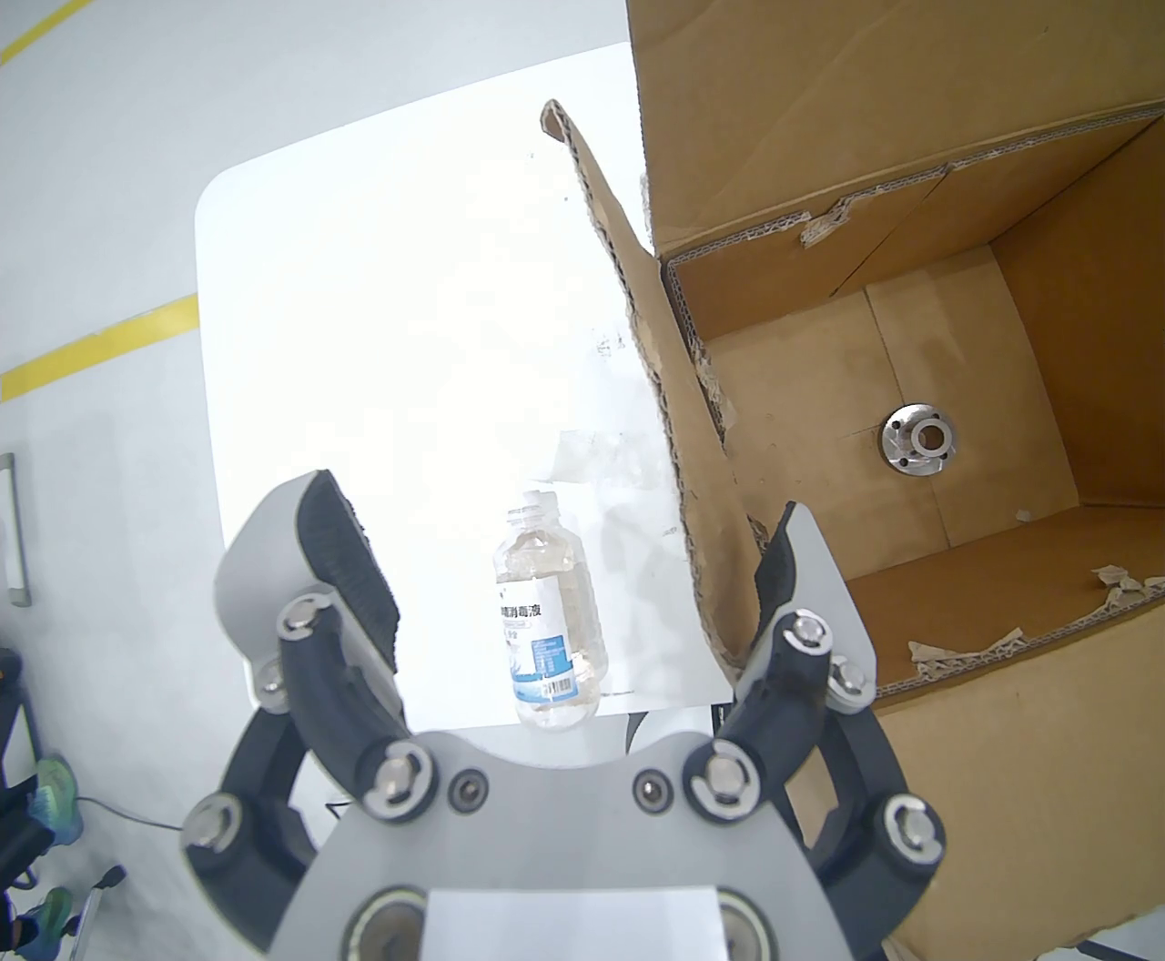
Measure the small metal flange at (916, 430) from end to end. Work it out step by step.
Physical size: about 5.6 cm
Opposite edges: (913, 404), (922, 477)
Apparent size = sqrt((922 - 913)^2 + (477 - 404)^2) = 74 px
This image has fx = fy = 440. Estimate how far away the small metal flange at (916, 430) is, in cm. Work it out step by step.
Depth = focal length * physical size / apparent size = 440 * 5.6 / 74 = 33.3 cm
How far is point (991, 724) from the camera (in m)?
0.179
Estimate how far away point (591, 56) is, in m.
0.374
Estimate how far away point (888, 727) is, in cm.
18.4
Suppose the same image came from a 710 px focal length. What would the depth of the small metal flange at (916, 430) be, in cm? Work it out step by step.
Depth = focal length * physical size / apparent size = 710 * 5.6 / 74 = 53.7 cm
